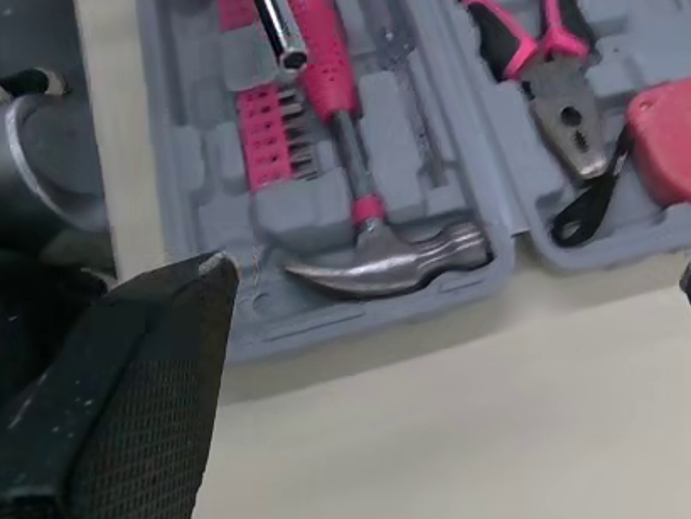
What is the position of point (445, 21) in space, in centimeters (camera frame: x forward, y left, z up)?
(27.1, -4.2, 10.1)

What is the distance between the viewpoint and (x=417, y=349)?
23.6 centimetres

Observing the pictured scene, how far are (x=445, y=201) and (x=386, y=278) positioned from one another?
0.038m

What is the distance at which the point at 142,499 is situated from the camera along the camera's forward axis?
0.227 ft

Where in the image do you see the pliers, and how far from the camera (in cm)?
(562, 105), 25.0 cm

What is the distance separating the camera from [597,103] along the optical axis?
0.249m

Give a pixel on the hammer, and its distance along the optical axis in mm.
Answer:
(381, 265), 237 mm

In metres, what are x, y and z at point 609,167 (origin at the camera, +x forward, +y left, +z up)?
(0.243, -0.102, 0.036)

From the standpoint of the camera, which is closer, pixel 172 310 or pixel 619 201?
pixel 172 310

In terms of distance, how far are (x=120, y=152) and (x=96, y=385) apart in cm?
23.6

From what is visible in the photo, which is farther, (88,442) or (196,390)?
(196,390)

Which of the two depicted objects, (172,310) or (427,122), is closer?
(172,310)

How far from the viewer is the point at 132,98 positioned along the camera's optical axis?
29.3cm

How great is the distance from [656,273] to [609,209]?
3.0 cm

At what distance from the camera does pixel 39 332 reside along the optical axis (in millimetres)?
308

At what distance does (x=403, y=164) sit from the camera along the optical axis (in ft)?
0.819

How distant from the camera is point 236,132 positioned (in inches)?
10.49

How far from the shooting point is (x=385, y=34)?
0.277 meters

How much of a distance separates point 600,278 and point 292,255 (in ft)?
0.380
